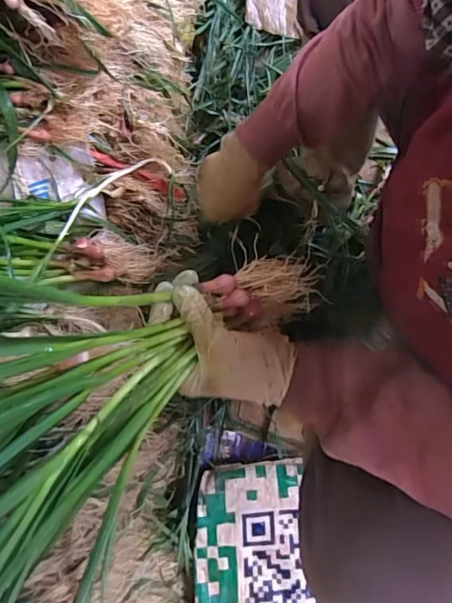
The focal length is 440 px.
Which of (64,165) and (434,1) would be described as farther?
(64,165)

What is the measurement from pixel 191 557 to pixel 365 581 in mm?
409

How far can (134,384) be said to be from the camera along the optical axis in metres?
0.347

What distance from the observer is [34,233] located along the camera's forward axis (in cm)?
49.4

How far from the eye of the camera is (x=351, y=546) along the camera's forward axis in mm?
410

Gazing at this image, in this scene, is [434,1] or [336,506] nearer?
[434,1]

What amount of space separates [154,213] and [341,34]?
0.347 meters

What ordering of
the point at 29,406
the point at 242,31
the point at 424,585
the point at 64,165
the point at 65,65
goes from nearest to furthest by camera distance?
the point at 29,406
the point at 424,585
the point at 65,65
the point at 64,165
the point at 242,31

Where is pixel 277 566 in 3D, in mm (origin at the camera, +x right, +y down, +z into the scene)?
(74, 371, 763)

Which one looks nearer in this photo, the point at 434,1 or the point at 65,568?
the point at 434,1

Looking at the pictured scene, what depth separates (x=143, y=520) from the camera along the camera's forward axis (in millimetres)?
721

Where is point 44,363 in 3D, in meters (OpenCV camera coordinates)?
(-0.140, 0.039, 0.348)

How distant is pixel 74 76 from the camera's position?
43.8cm

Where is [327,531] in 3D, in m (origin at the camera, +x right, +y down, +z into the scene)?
(0.083, 0.178, 0.418)

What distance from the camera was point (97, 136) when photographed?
49.6 cm

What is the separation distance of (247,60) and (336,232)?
368 millimetres

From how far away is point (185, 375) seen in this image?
13.97 inches

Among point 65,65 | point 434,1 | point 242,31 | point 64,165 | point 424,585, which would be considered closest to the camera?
point 434,1

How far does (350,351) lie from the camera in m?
0.370

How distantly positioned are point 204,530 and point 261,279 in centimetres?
51.7

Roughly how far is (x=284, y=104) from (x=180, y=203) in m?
0.304

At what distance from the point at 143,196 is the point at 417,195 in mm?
368

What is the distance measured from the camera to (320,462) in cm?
45.1
